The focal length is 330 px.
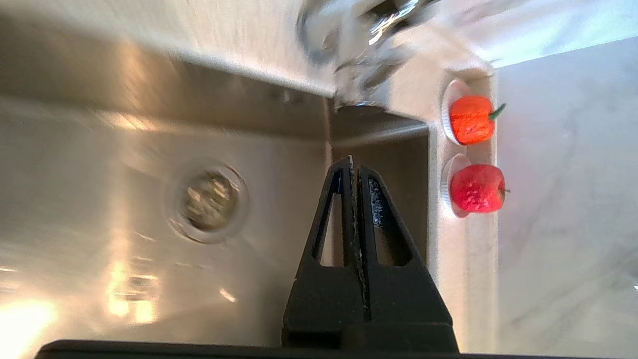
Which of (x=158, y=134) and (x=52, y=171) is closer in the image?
(x=52, y=171)

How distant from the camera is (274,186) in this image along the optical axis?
1.811 ft

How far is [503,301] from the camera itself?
540 mm

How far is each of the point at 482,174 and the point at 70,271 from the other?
0.548 metres

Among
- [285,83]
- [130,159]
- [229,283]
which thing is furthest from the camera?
[229,283]

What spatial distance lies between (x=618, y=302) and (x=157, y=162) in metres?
0.647

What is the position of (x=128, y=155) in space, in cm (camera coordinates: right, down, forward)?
(-22.7, -3.3, 38.6)

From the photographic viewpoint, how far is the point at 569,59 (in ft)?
1.606

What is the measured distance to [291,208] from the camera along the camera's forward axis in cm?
57.7

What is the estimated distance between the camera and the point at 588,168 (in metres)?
0.469

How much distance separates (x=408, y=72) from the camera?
468 millimetres

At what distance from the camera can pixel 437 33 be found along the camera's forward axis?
0.435m

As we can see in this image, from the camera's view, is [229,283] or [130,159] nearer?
[130,159]

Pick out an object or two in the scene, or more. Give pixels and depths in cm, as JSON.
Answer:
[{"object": "round drain strainer", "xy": [209, 201], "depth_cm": 46.6}]

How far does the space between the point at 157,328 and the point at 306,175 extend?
0.334m

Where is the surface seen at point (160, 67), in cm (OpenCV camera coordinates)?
(-12.2, -9.0, 24.9)

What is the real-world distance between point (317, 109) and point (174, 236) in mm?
248

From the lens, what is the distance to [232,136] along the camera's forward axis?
1.647 feet
